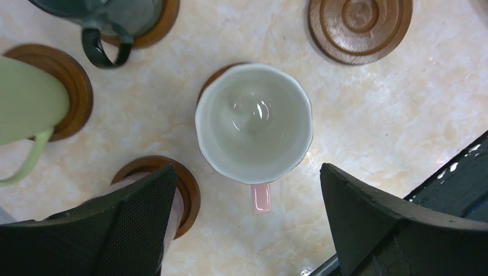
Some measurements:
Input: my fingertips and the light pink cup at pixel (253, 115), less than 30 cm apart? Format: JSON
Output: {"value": true}
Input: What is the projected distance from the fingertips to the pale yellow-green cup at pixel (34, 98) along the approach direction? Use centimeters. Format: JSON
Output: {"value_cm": 8.4}
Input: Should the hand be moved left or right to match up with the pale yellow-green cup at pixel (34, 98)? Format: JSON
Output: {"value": "left"}
